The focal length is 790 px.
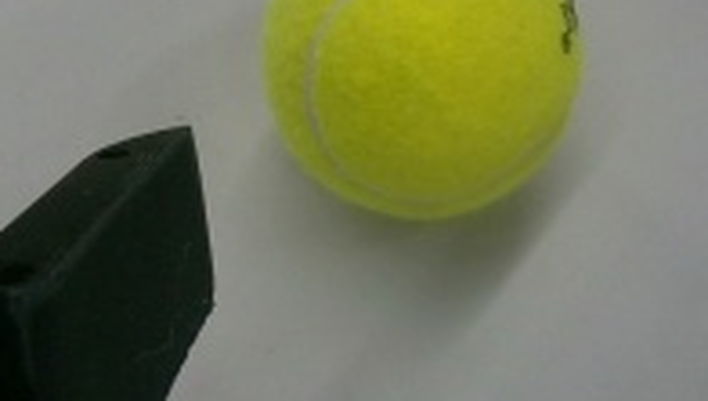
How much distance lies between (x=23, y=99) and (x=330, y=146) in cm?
8.8

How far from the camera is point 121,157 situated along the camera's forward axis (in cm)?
9.9

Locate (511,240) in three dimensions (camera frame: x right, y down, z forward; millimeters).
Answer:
(37, 9, 183)

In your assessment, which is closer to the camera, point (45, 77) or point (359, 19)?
point (359, 19)

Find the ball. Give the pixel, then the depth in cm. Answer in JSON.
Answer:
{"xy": [420, 52], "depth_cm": 13.6}

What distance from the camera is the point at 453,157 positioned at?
142 millimetres

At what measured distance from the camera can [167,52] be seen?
0.204 meters

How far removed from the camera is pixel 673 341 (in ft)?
0.567

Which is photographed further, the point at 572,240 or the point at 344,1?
the point at 572,240

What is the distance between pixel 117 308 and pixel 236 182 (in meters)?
0.104

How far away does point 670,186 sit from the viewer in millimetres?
191

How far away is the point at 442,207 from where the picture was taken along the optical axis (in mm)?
157

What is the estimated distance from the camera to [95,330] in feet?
0.263

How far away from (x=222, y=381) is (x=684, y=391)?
10.2 centimetres

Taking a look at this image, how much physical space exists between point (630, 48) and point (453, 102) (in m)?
0.095

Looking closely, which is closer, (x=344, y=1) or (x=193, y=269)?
(x=193, y=269)

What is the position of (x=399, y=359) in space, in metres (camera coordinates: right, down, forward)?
(0.010, 0.035, 0.170)

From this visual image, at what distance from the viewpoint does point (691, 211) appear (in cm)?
18.8
